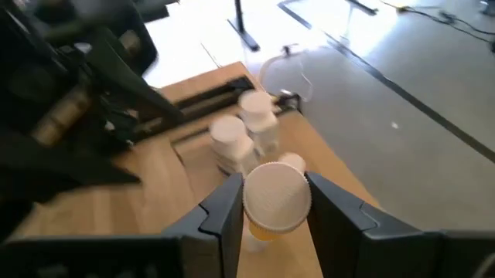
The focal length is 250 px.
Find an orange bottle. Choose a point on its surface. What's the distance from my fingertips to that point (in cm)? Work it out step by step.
Where the fingertips would meet: pixel (276, 181), depth ≈ 10.9 cm
Orange bottle: pixel (272, 202), depth ≈ 9.3 cm
Forward = object depth - fingertip depth = 9.3 - 10.9 = -1.6 cm
Right of the fingertips ≈ -0.3 cm
Down from the fingertips ≈ 0.5 cm
Straight-line distance = √(forward² + right² + down²) = √((-1.6)² + (-0.3)² + 0.5²) = 1.7 cm
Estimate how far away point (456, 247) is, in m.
0.04
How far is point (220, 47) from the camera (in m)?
2.45
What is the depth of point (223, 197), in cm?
7.9
